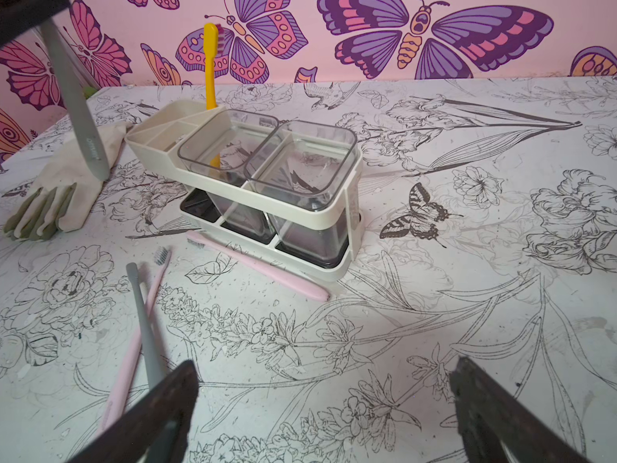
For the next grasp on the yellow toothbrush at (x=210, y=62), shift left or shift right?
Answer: left
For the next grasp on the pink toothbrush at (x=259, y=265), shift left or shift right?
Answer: left
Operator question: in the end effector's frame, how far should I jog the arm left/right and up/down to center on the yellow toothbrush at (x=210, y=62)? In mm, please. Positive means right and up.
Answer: (-107, 103)
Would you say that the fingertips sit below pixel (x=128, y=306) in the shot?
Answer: yes
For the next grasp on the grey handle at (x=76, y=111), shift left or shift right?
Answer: left
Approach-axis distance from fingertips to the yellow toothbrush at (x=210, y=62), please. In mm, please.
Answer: 218
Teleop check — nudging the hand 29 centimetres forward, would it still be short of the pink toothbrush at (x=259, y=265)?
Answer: no
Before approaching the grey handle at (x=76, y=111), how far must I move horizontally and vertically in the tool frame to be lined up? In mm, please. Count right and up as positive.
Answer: (-167, 72)
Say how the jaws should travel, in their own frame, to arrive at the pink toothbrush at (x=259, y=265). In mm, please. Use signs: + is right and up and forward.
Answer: (-70, -72, 167)
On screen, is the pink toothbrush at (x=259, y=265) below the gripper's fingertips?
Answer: no
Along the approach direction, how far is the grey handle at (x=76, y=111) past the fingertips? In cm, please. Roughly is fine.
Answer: 13
